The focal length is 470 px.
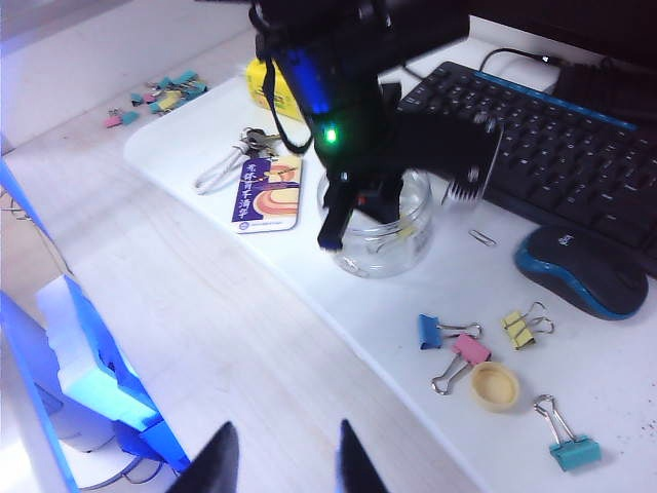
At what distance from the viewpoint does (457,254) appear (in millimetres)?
419

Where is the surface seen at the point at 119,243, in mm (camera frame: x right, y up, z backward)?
(-263, 1, -573)

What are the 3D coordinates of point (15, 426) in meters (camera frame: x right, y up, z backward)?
(-0.288, -0.164, -0.421)

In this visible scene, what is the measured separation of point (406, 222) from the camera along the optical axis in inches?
15.00

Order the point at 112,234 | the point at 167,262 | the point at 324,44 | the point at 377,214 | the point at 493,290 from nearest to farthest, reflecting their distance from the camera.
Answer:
the point at 324,44, the point at 377,214, the point at 493,290, the point at 167,262, the point at 112,234

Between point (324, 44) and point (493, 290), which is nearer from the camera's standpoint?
point (324, 44)

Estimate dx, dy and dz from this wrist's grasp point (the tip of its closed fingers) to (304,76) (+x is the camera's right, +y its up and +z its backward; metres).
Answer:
(-0.009, 0.135, -0.176)

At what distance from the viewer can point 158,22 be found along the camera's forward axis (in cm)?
78.4

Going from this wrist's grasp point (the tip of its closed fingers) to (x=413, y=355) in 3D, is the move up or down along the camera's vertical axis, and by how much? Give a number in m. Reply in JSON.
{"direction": "down", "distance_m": 0.049}

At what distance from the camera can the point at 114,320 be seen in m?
0.500

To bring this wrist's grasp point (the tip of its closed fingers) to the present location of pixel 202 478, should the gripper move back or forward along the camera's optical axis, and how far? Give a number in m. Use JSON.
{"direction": "back", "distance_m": 0.017}

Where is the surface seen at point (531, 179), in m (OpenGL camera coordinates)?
(0.182, 0.061, -0.434)

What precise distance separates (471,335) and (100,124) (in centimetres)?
67.4

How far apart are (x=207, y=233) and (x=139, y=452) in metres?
0.548

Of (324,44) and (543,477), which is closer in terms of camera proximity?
(324,44)

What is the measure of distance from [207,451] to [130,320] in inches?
18.04

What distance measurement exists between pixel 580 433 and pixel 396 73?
47.9 cm

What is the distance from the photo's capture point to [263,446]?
1.284 feet

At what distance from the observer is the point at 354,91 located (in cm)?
27.5

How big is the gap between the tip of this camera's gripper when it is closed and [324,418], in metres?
0.323

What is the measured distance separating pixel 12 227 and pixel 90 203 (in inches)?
46.12

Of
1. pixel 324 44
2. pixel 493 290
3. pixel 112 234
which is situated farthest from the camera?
pixel 112 234

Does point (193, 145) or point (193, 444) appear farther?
point (193, 145)

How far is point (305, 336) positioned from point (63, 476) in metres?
0.235

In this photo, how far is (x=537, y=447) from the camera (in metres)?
0.308

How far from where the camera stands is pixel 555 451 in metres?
0.301

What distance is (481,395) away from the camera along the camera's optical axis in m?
0.331
